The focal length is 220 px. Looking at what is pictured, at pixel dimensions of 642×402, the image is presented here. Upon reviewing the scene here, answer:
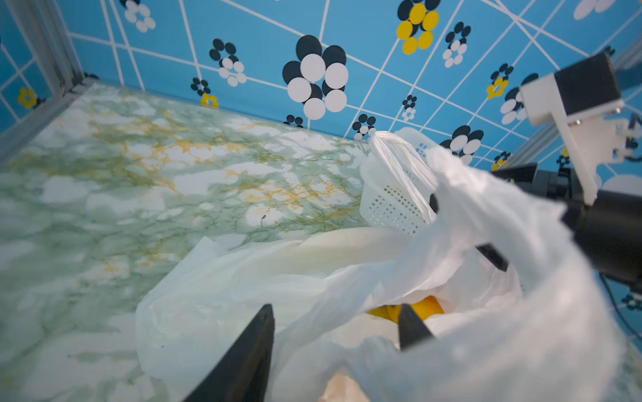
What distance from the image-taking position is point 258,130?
49.5cm

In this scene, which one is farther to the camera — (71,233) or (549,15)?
(549,15)

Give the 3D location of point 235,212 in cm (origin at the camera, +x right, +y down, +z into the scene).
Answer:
(-15.6, 3.8, 35.2)

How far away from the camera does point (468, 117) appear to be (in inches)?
25.63

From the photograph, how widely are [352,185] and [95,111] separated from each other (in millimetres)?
472

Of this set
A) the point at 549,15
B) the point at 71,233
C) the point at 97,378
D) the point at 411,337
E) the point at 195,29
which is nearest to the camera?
the point at 411,337

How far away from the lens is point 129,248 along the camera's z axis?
0.897 feet

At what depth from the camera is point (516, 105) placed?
642mm

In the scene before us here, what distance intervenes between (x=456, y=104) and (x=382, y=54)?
10.42 inches

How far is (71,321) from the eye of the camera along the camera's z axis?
22.0cm

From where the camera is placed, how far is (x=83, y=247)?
0.848ft

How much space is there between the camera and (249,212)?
1.184 ft

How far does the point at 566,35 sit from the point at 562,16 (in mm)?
52

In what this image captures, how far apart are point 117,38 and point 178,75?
99mm

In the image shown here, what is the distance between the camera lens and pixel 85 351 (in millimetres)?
211

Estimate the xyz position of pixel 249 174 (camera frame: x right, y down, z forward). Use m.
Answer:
(-0.156, -0.021, 0.410)

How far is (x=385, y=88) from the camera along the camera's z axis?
0.557 metres

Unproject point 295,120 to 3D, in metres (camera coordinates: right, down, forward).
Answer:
(-0.102, -0.160, 0.577)

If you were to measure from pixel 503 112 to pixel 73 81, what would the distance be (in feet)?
3.322

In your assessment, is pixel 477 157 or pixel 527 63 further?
pixel 477 157

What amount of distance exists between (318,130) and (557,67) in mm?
634

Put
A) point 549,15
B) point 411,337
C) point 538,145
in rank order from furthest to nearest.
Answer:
point 538,145 > point 549,15 > point 411,337

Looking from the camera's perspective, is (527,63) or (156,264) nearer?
(156,264)
